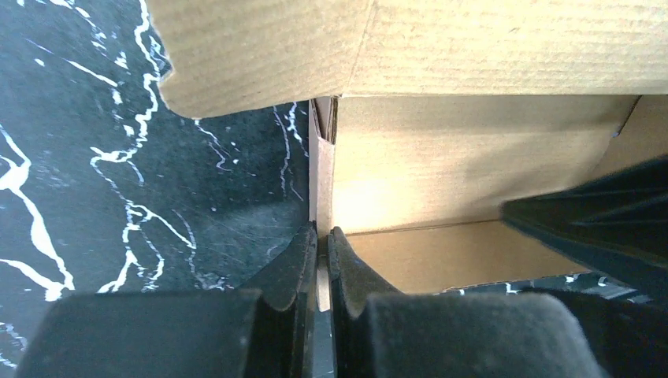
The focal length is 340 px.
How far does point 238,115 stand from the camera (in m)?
0.160

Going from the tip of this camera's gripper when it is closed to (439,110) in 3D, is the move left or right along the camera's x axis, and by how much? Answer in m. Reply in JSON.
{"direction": "right", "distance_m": 0.057}

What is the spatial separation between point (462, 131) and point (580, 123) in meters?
0.069

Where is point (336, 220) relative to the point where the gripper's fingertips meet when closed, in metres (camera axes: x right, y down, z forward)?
(0.007, -0.001, 0.045)

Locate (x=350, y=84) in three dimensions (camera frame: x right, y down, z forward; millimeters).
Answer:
(6, -27, 86)

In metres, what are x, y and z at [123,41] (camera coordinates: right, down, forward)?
(-0.083, -0.061, 0.137)

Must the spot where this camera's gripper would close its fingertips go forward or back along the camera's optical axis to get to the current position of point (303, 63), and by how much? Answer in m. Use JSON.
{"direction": "back", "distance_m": 0.073}

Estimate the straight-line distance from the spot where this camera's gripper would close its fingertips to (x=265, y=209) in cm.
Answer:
4.9

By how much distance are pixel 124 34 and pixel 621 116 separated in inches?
9.84

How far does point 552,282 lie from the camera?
0.249m

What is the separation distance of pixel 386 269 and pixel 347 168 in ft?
0.195

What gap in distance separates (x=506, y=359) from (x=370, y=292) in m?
0.048

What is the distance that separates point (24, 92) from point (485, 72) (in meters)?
0.173

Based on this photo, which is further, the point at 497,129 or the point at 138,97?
the point at 497,129

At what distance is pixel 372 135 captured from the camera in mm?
167

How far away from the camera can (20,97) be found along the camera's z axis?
137 millimetres

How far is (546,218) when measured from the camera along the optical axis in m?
0.148

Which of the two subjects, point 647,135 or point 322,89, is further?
point 647,135

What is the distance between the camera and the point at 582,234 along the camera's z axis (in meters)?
0.133

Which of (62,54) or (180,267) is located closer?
(62,54)

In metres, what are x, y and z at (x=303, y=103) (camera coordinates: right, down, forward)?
(-0.012, -0.042, 0.163)

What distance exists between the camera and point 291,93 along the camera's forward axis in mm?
83

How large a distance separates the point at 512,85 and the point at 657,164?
0.080 m

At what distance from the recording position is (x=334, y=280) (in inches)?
3.44

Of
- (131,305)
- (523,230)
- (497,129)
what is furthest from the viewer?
(497,129)

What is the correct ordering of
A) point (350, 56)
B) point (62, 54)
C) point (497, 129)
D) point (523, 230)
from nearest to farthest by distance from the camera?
point (350, 56)
point (62, 54)
point (523, 230)
point (497, 129)

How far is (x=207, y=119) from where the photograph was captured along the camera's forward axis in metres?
0.158
